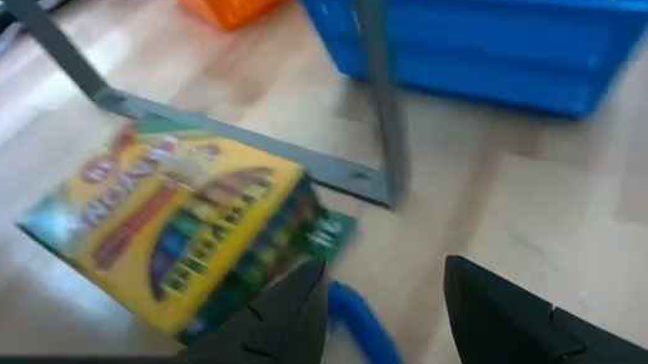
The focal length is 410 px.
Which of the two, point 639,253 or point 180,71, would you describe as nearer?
point 639,253

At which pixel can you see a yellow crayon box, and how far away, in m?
(179,242), 0.142 m

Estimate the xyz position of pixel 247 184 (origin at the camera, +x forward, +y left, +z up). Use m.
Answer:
(0.152, 0.028, -0.001)

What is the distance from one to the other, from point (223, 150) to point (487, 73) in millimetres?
113

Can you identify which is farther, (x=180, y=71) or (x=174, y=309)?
(x=180, y=71)

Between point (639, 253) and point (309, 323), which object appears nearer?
point (309, 323)

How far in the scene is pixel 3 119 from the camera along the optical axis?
0.275 m

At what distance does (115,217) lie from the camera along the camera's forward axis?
158mm

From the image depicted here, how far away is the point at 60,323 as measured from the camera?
0.165m

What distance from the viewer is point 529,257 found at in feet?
0.448

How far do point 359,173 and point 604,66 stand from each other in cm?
10.0

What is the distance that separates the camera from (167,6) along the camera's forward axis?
0.334 meters

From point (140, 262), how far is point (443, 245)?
10.7 cm

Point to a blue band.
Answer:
[367,339]

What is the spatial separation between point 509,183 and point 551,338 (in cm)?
10.8

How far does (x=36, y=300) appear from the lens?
0.175m

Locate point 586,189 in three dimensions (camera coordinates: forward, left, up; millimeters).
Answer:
(148, -101, -3)

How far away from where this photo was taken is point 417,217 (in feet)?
0.518

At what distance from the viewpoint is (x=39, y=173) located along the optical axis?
23.0cm
